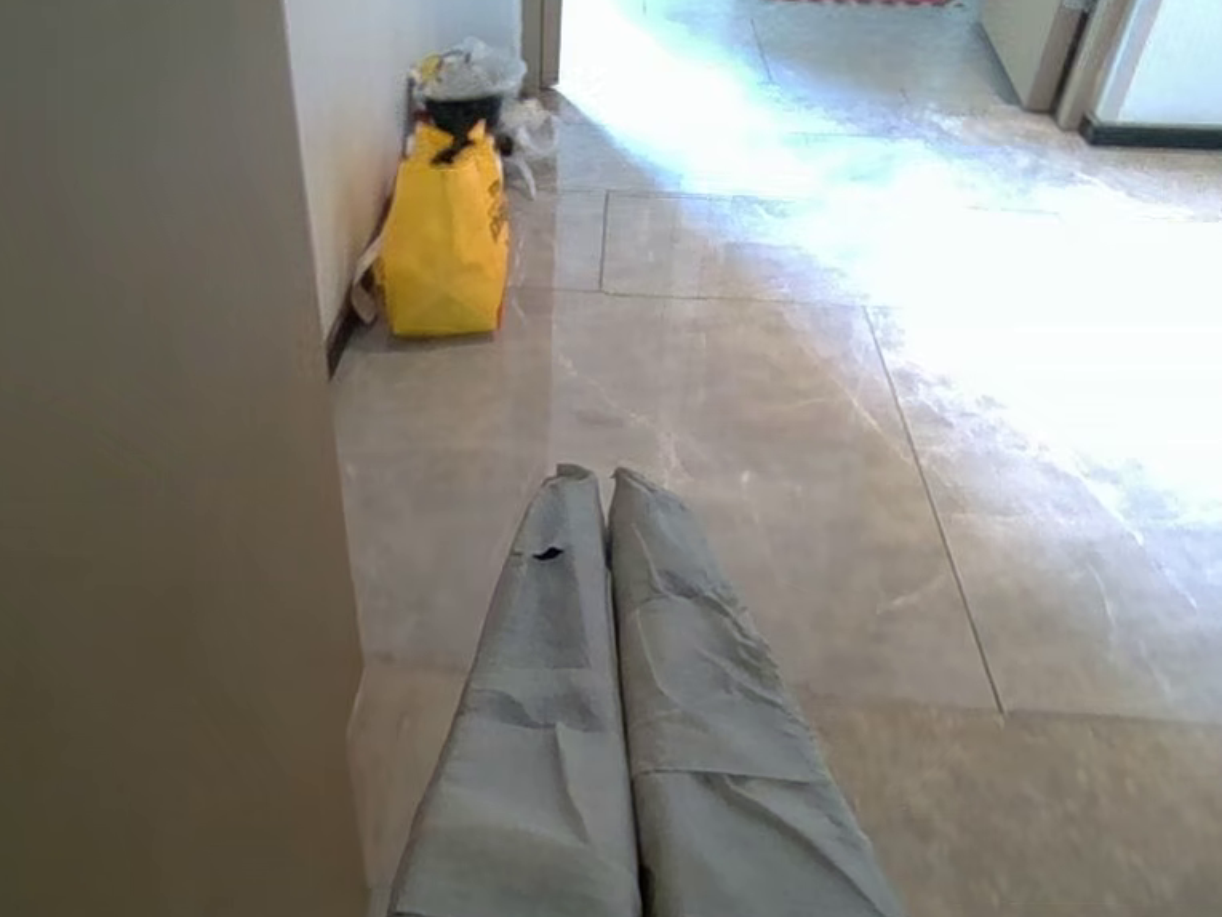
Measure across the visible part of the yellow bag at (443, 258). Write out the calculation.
Real size ≈ 30.5 cm
Edges: (443, 130), (443, 335)
Size in pixels = 335 - 130 = 205 px
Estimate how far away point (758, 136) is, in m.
2.222
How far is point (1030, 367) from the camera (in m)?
1.500
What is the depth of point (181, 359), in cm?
40.3
